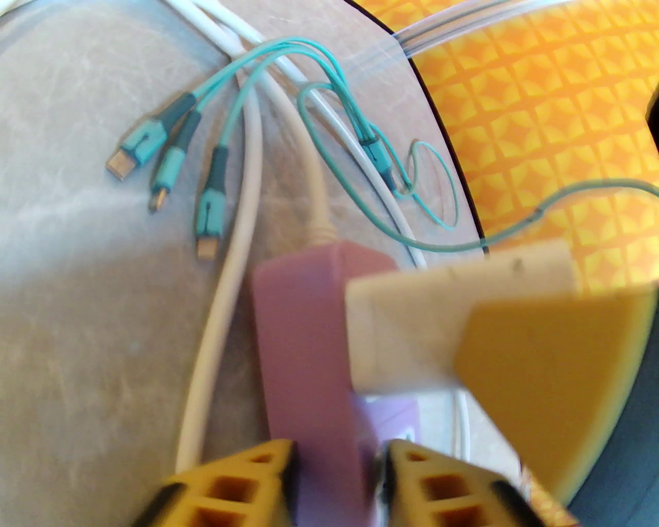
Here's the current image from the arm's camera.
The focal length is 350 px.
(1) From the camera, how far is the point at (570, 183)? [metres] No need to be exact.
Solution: about 0.38m
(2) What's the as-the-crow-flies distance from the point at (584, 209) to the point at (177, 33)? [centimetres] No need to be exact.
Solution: about 50cm
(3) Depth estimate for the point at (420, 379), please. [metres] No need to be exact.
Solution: about 0.07m
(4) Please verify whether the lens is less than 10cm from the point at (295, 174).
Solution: no
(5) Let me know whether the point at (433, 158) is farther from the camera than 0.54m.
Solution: no
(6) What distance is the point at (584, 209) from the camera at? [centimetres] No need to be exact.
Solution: about 37cm
